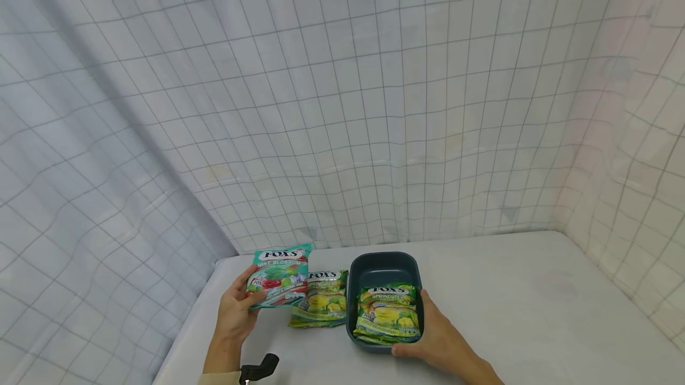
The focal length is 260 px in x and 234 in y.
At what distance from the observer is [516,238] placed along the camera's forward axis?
0.720m

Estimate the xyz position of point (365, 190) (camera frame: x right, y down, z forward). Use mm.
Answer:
(32, -7, 668)

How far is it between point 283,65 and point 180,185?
1.467ft

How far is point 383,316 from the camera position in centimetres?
53.3

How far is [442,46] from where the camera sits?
0.465 meters

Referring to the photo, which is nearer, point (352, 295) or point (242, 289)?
point (242, 289)

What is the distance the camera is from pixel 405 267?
0.641m

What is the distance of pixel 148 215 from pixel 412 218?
2.144 ft

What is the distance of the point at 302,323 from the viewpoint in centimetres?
58.6

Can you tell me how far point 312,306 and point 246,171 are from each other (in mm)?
399

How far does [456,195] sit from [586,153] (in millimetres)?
298

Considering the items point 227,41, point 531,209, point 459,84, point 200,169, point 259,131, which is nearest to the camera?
point 227,41

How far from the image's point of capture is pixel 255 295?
20.13 inches

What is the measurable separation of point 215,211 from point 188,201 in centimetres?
8.1

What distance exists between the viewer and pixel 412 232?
75.0 centimetres

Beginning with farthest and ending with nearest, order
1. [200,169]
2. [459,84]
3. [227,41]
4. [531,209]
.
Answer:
1. [531,209]
2. [200,169]
3. [459,84]
4. [227,41]

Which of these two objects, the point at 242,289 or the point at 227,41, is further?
the point at 242,289

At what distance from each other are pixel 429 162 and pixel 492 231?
342mm

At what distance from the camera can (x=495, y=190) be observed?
0.675 meters

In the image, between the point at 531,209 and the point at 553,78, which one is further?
the point at 531,209

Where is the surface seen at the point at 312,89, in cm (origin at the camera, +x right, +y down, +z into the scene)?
(-8.2, -22.9, 51.1)

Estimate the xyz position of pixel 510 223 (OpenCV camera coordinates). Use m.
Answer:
(0.446, 0.095, 0.727)

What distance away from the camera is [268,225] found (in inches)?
29.06
